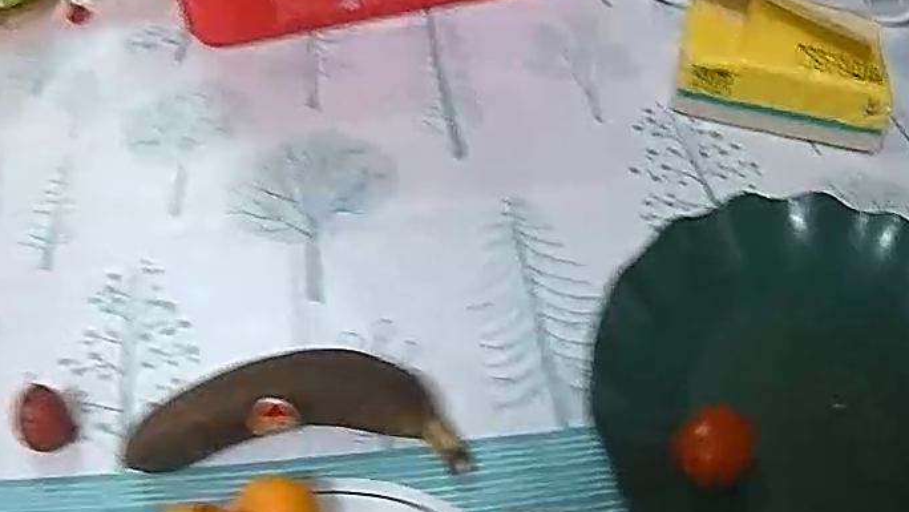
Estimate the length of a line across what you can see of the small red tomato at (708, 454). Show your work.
True span ≈ 3.5 cm
Edge pixels: (687, 476), (745, 417)
Span in pixels = √((745 − 687)² + (476 − 417)²) = 83 px
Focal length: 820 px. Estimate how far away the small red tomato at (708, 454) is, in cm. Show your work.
Distance = focal length × true span / span in pixels = 820 × 3.5 / 83 = 34.6 cm
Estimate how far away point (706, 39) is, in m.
0.467
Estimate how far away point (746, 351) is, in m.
0.387
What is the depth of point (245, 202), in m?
0.436
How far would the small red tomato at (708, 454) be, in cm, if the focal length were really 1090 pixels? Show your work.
Distance = focal length × true span / span in pixels = 1090 × 3.5 / 83 = 46.0 cm
